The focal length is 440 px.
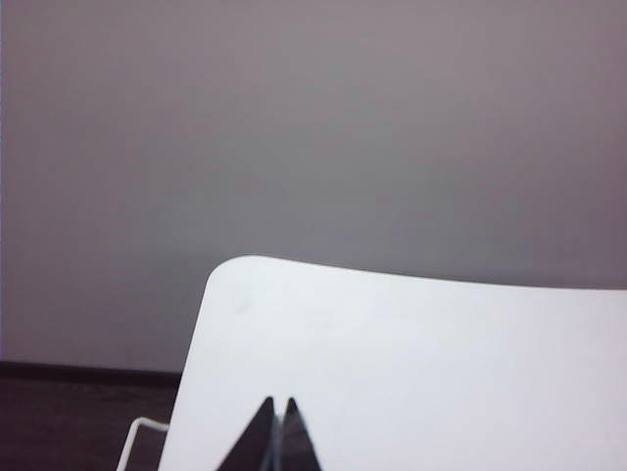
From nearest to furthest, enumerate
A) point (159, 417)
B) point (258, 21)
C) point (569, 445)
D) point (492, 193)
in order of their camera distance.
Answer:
point (569, 445) < point (258, 21) < point (492, 193) < point (159, 417)

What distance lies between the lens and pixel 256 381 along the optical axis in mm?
361

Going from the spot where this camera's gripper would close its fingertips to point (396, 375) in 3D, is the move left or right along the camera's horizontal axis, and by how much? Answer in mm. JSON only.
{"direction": "right", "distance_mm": 73}

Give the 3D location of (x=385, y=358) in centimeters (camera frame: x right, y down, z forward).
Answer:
(5.7, 10.9, 39.7)

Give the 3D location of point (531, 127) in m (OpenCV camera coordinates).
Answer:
(0.357, -0.187, 0.762)

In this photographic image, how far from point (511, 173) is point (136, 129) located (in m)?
0.661

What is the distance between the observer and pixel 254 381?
361 millimetres

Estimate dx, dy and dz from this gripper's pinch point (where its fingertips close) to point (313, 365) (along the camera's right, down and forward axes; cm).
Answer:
(0.2, 7.2, 28.7)

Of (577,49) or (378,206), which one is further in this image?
(378,206)

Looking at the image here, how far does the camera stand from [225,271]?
47.1 cm

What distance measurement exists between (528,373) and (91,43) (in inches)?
28.51

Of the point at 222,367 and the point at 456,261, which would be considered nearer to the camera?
the point at 222,367

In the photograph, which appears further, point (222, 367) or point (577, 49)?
point (577, 49)

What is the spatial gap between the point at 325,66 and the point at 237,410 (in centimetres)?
54.3

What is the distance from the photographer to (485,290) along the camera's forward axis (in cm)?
49.2

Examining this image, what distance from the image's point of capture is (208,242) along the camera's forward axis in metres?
0.886

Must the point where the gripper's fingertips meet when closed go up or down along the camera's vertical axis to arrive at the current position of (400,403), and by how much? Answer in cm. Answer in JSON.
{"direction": "down", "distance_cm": 9.6}

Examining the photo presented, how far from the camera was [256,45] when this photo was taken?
0.678 meters

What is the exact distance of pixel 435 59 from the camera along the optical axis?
0.697 meters

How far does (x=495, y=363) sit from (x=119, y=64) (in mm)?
668

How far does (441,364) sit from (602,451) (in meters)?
0.132

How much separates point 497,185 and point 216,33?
1.795 ft

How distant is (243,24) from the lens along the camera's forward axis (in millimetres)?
661

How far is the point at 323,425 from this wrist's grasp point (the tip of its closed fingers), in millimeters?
263

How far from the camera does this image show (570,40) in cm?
68.7

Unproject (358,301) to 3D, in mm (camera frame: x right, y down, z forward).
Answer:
(37, 67, 456)

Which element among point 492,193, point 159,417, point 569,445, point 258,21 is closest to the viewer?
point 569,445
